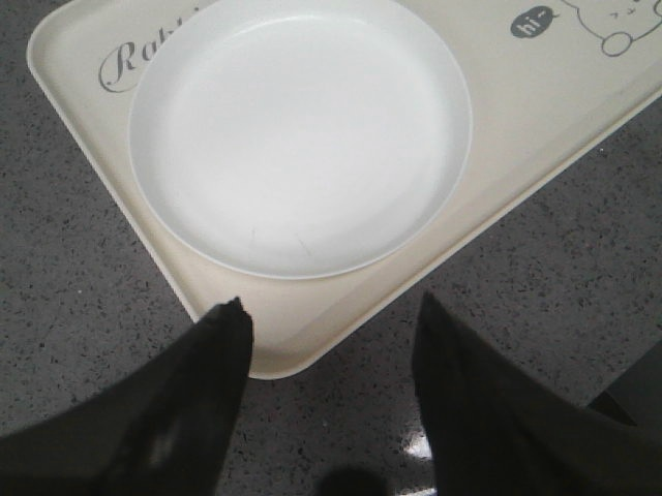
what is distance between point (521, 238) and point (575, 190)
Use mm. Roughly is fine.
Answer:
41 mm
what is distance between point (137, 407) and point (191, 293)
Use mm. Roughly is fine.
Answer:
189 mm
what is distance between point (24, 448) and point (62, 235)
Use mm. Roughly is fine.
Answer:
239 mm
